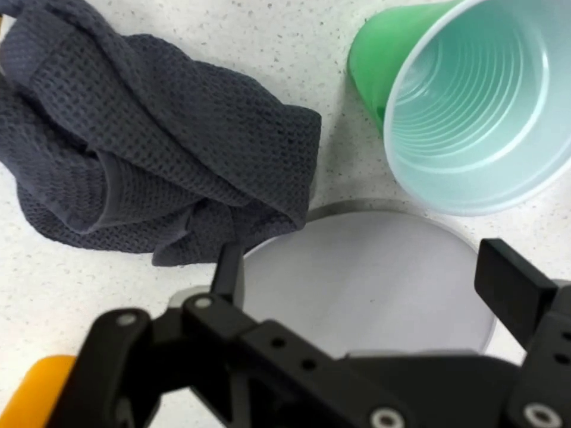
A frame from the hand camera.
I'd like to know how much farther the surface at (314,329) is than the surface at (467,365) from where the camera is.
28.3 cm
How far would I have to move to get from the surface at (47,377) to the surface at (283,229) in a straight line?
21.6 cm
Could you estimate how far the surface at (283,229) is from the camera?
29.1 cm
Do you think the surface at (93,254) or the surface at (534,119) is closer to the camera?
the surface at (534,119)
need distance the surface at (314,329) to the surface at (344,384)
30.5 cm
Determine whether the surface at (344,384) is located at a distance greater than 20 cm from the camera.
no
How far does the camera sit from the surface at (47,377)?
32.9 cm
